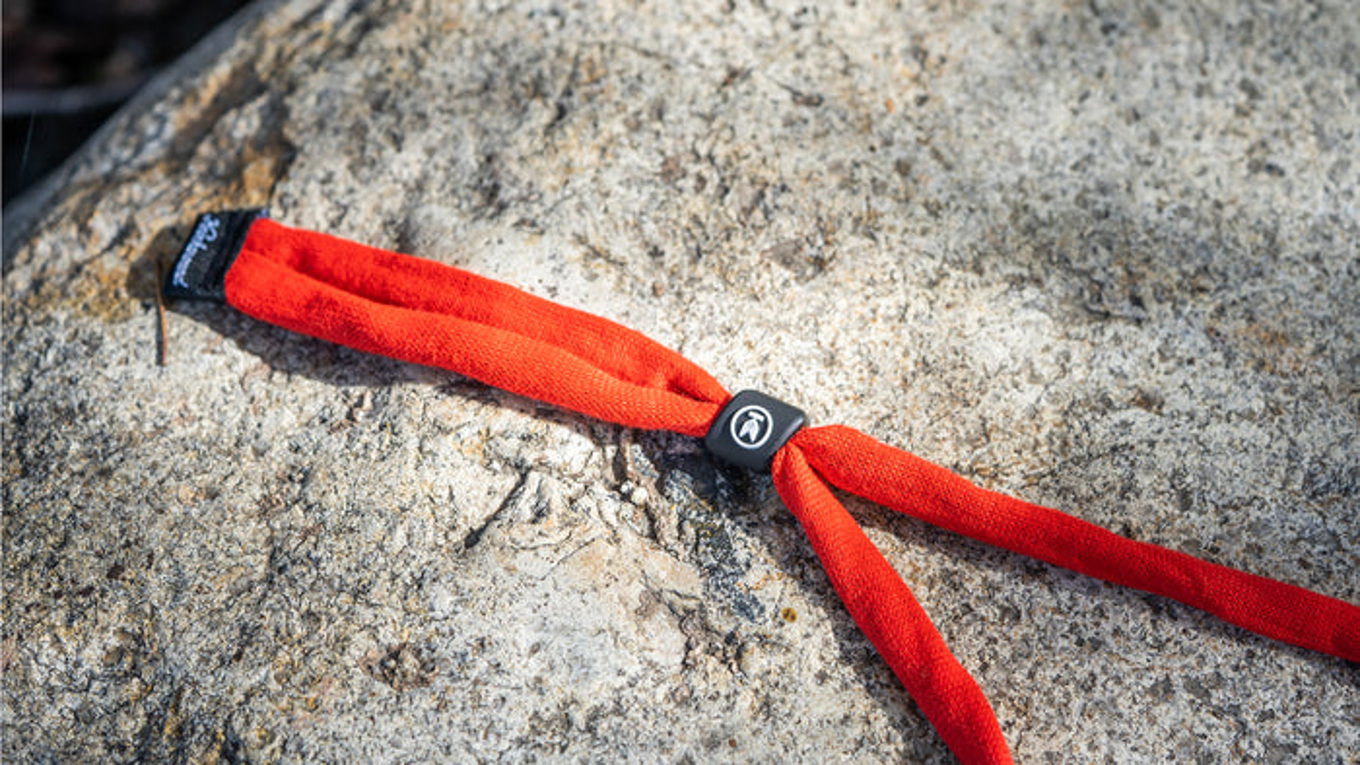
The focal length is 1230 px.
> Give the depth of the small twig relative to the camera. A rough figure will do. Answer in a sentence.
I'd say 11 inches.
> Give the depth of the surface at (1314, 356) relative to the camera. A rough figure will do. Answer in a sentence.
I'd say 10 inches.
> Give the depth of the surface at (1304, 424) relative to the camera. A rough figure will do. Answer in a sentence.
I'd say 10 inches.
